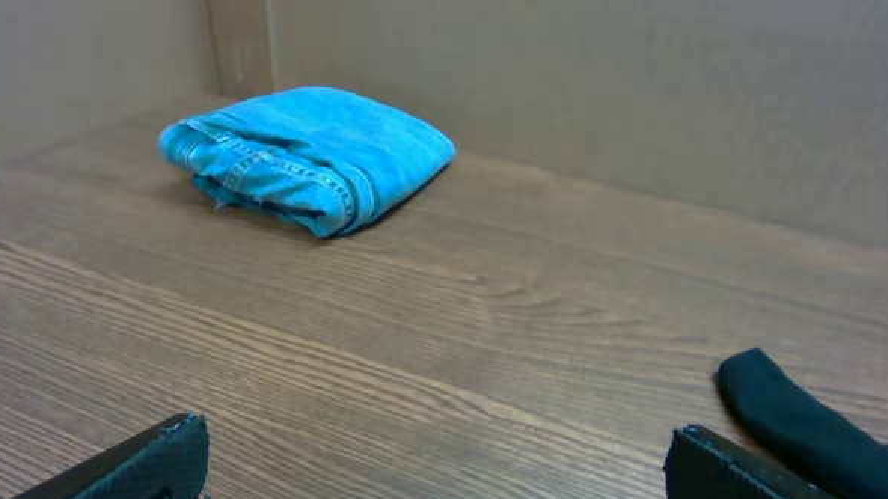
Could you work out the full three-part move from my fingertips to the dark fabric near (864, 471)?
Right by 23.7 cm, then down by 14.8 cm, then forward by 12.5 cm
Do I correct left or right to get aligned with the denim near (308, 154)?
Left
Moving forward 10 cm along where it's aimed, does the hand stay short of the denim near (308, 154)? Return a boolean.
True
